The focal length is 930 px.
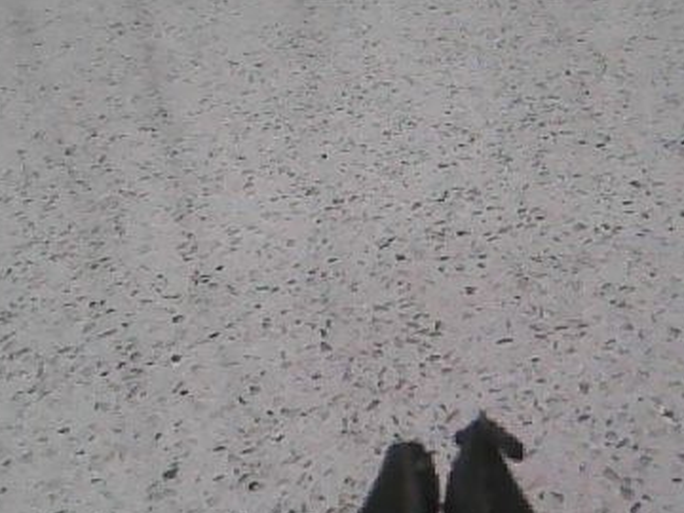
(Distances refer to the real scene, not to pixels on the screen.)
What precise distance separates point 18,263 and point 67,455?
0.07 meters

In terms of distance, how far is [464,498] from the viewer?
0.316 ft

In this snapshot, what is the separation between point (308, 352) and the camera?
0.673 ft

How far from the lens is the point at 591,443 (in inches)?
6.77

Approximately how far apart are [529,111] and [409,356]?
11.2 centimetres

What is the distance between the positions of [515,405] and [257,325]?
6.4 centimetres

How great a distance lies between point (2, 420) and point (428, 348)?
0.290 ft

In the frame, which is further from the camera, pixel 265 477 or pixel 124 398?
pixel 124 398

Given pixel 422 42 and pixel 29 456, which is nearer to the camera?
pixel 29 456

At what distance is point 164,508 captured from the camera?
0.578 feet

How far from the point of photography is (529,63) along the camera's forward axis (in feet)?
1.00

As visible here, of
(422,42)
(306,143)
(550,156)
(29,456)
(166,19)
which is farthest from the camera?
(166,19)

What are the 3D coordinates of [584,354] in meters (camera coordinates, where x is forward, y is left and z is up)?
(0.191, -0.050, -0.020)

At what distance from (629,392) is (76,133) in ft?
0.66

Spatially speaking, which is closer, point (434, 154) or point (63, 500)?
point (63, 500)

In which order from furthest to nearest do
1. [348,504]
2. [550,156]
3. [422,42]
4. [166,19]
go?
[166,19]
[422,42]
[550,156]
[348,504]

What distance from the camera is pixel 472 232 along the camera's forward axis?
232 millimetres

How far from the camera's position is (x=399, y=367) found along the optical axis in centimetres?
19.7

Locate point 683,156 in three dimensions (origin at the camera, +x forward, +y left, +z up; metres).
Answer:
(0.246, -0.092, 0.027)

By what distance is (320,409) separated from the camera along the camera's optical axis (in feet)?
0.62

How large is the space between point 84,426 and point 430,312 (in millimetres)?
75

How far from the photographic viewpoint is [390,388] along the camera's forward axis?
0.630ft

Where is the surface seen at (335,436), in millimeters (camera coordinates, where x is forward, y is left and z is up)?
(184, 1, -35)
